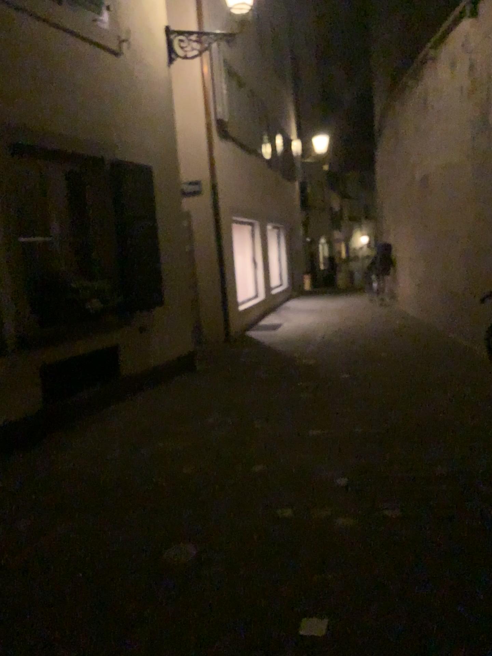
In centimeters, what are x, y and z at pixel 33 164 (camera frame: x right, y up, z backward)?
(-179, 132, -468)

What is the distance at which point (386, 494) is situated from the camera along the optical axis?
325cm

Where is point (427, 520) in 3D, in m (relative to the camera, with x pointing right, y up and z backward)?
(0.96, -1.05, -2.92)

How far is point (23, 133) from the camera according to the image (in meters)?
4.61

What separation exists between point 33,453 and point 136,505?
1272mm

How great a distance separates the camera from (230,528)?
10.1ft

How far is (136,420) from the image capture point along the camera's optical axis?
4938mm

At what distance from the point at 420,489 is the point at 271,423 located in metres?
1.72

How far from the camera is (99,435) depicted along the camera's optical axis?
457cm

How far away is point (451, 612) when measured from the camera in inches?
88.0

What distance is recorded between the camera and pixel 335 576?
2.52m

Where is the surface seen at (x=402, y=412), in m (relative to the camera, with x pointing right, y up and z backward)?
(1.33, -0.78, -4.68)

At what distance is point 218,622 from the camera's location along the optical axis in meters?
2.30

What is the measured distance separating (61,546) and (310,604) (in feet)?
4.55

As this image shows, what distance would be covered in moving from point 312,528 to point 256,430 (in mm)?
1680

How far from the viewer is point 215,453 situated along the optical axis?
13.7 feet
